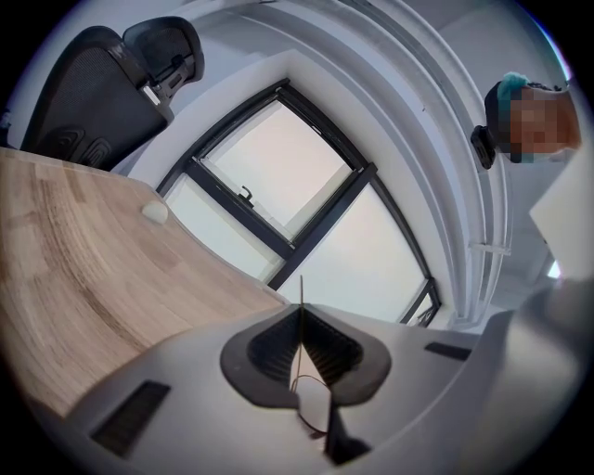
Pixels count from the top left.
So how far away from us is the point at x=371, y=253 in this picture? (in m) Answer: ~1.067 m
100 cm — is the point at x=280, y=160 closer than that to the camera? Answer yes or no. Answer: yes
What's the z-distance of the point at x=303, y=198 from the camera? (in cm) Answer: ~87.2 cm
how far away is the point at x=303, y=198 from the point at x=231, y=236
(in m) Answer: ~0.498 m
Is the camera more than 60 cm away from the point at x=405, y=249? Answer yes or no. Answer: yes
